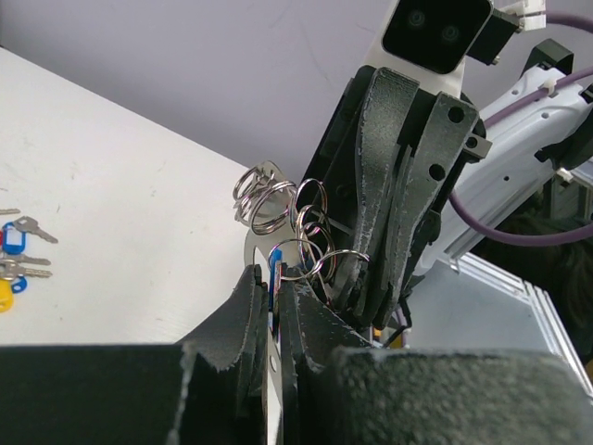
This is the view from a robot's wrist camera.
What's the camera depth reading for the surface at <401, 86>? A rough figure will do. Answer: 190 millimetres
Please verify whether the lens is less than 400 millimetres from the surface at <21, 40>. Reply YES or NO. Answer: NO
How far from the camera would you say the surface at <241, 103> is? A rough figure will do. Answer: 730 millimetres
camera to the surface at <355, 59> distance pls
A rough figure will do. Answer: 674 millimetres
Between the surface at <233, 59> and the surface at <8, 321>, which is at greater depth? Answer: The surface at <233, 59>
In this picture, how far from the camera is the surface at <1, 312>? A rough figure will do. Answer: 386 millimetres
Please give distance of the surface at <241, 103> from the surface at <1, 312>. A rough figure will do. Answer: 499 millimetres
